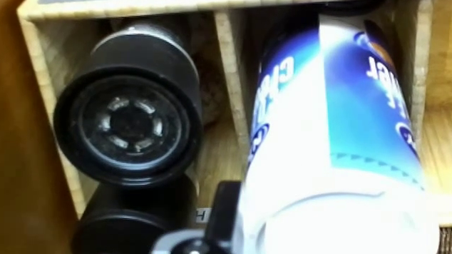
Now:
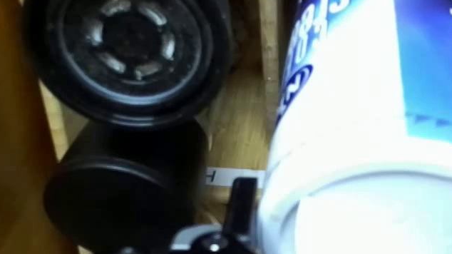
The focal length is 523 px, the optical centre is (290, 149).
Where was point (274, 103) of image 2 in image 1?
[245, 152]
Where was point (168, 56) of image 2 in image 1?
[158, 133]
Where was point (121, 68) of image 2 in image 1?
[125, 145]
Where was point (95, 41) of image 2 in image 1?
[105, 128]
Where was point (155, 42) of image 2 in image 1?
[148, 125]
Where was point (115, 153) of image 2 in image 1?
[124, 206]
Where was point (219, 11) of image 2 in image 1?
[191, 100]
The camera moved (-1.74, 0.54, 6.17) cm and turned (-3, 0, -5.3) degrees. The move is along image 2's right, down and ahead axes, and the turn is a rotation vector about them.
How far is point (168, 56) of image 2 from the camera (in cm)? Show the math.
In image 1: (158, 133)
Lens distortion: small
Corrected for the turn = (158, 133) rotated by (3, 0, 5.3) degrees = (161, 93)
Shift in y = 93 − 56 = 37 px
Pixels from centre = 93 − 149 = -56 px
Depth = (focal length × move down − pixels from centre × move ahead) / shift = (523 × 0.54 − (-56) × 6.17) / 37 = (282.42 − (-345.52)) / 37 = 627.94 / 37 = 17.0 cm
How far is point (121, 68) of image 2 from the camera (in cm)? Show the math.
In image 1: (125, 145)
Lens distortion: small
Corrected for the turn = (125, 145) rotated by (3, 0, 5.3) degrees = (127, 102)
Shift in y = 102 − 68 = 34 px
Pixels from centre = 102 − 149 = -47 px
Depth = (focal length × move down − pixels from centre × move ahead) / shift = (523 × 0.54 − (-47) × 6.17) / 34 = (282.42 − (-289.99)) / 34 = 572.41 / 34 = 16.8 cm
